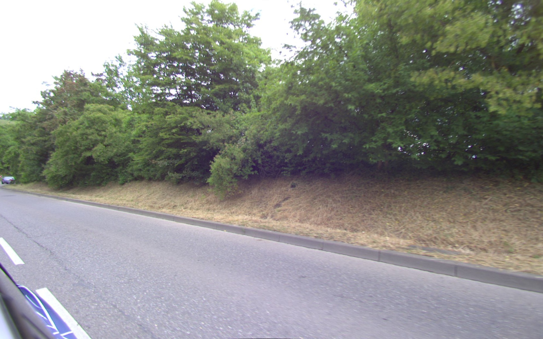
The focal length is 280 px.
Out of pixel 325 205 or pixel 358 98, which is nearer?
pixel 358 98

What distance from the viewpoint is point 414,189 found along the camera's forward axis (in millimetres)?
6885

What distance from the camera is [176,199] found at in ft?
39.5

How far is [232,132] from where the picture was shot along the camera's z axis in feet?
32.3

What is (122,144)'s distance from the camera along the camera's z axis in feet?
55.3

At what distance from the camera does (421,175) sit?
732 cm

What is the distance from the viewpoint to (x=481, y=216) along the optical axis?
17.7 feet

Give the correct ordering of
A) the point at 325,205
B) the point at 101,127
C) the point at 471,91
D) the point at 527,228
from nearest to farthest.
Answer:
the point at 527,228 → the point at 471,91 → the point at 325,205 → the point at 101,127

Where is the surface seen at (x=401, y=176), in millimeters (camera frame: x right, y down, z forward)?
(3560, 209, 7506)

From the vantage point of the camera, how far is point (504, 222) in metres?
5.12

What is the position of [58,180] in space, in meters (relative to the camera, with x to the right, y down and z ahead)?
(-16.70, 0.91, 22.56)

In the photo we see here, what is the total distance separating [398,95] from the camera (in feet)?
20.4

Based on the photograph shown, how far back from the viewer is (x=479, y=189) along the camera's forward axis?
6082 millimetres

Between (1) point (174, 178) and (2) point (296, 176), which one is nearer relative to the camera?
(2) point (296, 176)

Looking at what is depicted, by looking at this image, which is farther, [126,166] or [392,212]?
[126,166]

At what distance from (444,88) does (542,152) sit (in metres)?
2.19

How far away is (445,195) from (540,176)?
171 cm

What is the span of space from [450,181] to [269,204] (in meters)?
4.81

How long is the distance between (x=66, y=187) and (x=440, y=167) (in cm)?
2472

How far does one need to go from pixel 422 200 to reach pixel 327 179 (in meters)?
2.92

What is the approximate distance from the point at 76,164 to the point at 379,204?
22234 millimetres

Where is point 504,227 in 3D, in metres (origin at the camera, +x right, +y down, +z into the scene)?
(4.25, 1.02, 5.07)

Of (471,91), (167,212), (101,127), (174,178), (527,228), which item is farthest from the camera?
(101,127)
